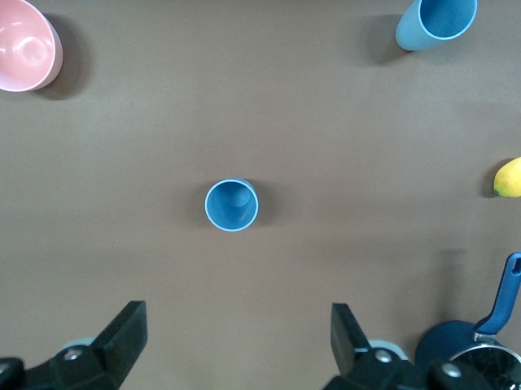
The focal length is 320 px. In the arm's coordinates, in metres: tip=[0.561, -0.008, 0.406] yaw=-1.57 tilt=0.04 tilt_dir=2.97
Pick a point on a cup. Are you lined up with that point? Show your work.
Cup: pixel (232, 202)
Where the gripper would land: (254, 203)
Error right in the image ~ -0.042 m
Error up in the image ~ -0.014 m
Image right, in the arm's axes = (cos(yaw), sin(yaw)) = (cos(-1.57), sin(-1.57)) = (0.001, -1.000)
Image up, in the arm's axes = (-sin(yaw), cos(yaw)) = (1.000, 0.001)
Move = error right * image right + error up * image up = -0.042 * (0.001, -1.000) + (-0.014) * (1.000, 0.001) = (-0.014, 0.042) m
Goal = tip + move = (0.561, -0.008) + (-0.014, 0.042) = (0.547, 0.034) m
Distance to move = sqrt((-0.014)**2 + 0.042**2) = 0.044 m
Lined up (within 0.02 m)? 0.044 >= 0.02, so no
